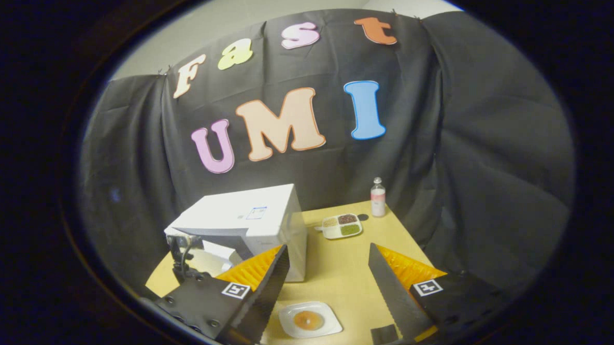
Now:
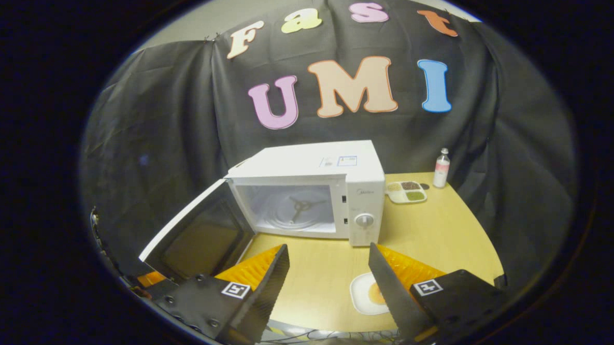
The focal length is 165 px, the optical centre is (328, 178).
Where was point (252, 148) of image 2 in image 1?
[199, 193]
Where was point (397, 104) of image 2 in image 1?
[324, 138]
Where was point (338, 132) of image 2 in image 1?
[271, 174]
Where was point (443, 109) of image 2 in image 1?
[376, 133]
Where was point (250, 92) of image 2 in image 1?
[193, 136]
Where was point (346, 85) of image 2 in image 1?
[272, 126]
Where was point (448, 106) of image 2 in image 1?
[381, 130]
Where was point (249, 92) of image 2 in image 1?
[192, 137]
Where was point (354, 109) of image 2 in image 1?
[282, 149]
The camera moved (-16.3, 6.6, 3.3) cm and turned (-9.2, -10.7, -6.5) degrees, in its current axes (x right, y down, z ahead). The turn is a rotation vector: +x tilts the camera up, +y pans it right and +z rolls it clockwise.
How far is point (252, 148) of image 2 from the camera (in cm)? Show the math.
In image 1: (199, 193)
Lens distortion: too large to triangulate
Depth by eye ≈ 85.4 cm
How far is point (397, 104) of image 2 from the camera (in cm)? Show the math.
In image 1: (324, 138)
Lens distortion: too large to triangulate
Depth by eye ≈ 60.0 cm
